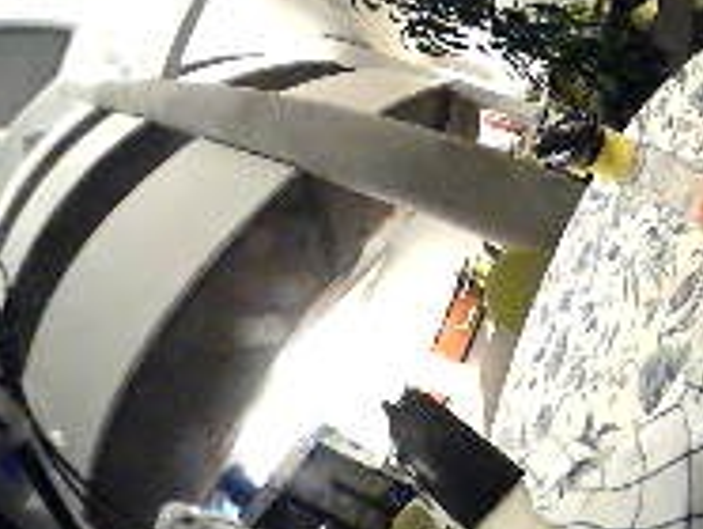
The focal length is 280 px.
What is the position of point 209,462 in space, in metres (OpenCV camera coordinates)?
(-1.703, 2.255, 2.810)

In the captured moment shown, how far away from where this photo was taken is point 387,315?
574.3 cm

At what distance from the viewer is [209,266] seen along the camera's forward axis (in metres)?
1.904

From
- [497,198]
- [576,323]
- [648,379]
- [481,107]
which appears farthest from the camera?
[481,107]

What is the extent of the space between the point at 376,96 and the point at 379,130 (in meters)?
1.666

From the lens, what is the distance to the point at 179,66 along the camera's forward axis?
3082 mm

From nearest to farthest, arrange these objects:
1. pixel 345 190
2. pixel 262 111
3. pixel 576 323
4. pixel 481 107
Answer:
1. pixel 576 323
2. pixel 262 111
3. pixel 345 190
4. pixel 481 107

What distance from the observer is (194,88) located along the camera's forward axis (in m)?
2.650

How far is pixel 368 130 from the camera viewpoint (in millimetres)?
1928

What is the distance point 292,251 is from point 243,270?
1.852 feet

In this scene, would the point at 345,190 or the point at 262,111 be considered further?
the point at 345,190

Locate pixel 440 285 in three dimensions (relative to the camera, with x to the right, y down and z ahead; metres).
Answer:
(1.773, 0.444, 5.643)

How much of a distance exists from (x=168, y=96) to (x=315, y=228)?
2.484 metres

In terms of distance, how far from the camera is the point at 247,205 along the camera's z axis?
6.931ft

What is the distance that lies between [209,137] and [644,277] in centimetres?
324.4

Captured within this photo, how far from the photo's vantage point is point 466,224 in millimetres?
1783

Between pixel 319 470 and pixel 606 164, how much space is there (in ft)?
14.664

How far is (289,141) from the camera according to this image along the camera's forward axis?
2.201 metres

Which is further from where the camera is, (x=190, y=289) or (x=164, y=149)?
(x=164, y=149)

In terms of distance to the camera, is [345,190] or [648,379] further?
[345,190]

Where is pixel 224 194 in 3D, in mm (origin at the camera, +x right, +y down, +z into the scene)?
(-1024, -532, 2216)

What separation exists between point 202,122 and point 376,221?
93.91 inches

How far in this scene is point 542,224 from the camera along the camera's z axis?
1531 millimetres
